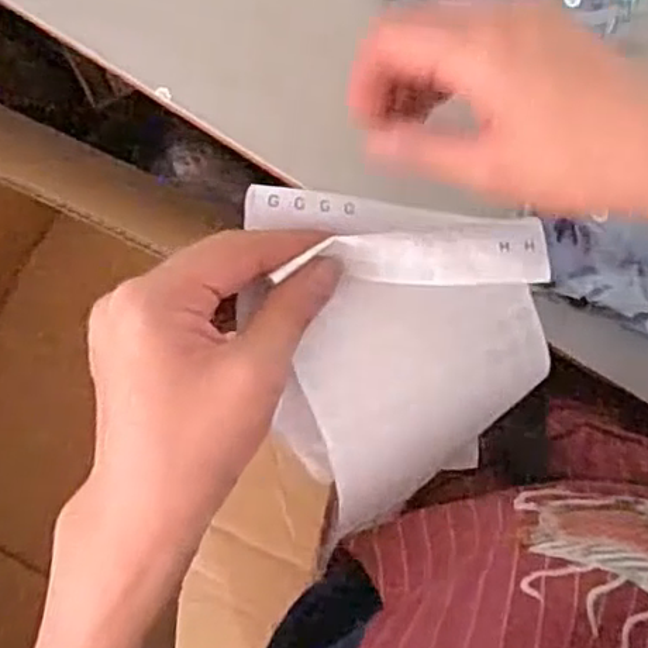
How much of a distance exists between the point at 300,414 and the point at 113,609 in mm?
99

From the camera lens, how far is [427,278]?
1.170ft

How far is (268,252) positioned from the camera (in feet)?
1.137

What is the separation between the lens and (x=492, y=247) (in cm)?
35.9

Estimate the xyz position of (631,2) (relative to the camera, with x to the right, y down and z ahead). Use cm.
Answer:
(18.3, -19.1, 47.1)

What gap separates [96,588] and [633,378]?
0.309 metres

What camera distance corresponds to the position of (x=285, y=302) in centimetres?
33.8

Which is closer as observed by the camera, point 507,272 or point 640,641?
point 640,641

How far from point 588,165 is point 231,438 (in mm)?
159

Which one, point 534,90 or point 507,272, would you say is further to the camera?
point 507,272

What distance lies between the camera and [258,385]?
318 mm

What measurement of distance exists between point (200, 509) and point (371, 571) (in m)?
0.094

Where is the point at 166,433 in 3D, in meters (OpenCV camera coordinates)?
(-0.054, 0.036, 0.313)

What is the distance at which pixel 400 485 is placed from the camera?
387mm

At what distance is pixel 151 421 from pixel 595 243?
280 millimetres

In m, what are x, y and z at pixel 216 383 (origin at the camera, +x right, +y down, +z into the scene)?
(-0.037, 0.019, 0.309)

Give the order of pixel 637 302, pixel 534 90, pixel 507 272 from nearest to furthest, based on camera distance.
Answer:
pixel 534 90 → pixel 507 272 → pixel 637 302

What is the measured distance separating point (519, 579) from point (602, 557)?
3.4 cm

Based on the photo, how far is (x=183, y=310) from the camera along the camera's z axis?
315 millimetres

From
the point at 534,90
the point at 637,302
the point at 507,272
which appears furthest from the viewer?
the point at 637,302

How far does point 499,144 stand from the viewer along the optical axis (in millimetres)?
293

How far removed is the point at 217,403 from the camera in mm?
310
